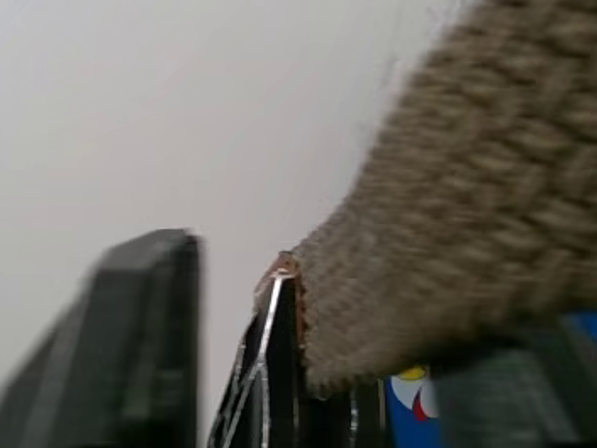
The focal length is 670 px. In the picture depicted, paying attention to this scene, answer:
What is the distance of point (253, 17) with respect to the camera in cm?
62.4

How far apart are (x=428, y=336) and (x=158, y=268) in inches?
1.19

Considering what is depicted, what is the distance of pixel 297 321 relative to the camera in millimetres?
100

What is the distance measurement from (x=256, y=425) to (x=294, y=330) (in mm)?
18

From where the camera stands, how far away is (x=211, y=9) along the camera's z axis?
2.068 feet

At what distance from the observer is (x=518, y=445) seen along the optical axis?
0.217ft

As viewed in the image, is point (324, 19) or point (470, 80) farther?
point (324, 19)

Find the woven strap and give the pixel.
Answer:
(570, 131)

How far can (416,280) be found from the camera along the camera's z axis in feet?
0.22

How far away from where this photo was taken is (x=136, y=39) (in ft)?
2.18

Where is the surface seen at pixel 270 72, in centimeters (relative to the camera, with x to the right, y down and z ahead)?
(-2.8, -14.6, 64.5)

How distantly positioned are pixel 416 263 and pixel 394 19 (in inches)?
22.22

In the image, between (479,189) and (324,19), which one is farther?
(324,19)

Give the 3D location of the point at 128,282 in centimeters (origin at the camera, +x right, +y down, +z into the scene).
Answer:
(-1.9, 0.6, 7.1)

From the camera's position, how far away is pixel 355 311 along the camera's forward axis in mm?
79

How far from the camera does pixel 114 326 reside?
0.07 m
